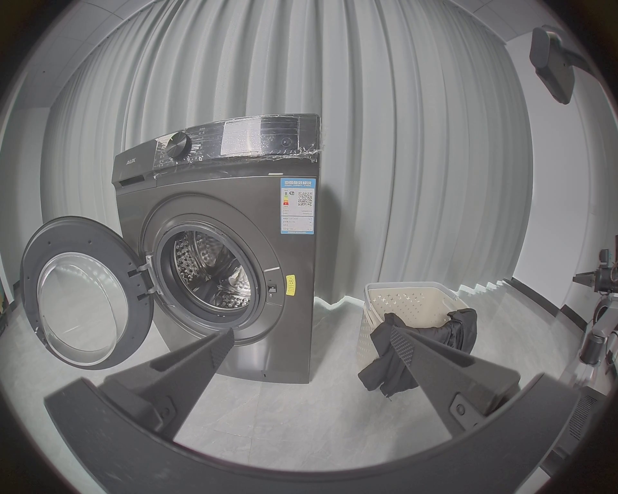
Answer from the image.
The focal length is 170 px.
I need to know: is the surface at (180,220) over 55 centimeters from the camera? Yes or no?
No
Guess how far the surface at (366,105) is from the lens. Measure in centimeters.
About 72.6 centimeters
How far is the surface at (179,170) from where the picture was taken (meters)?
About 0.291 meters
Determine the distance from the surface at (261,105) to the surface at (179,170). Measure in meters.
About 0.651 meters
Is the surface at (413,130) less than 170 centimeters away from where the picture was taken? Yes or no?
Yes
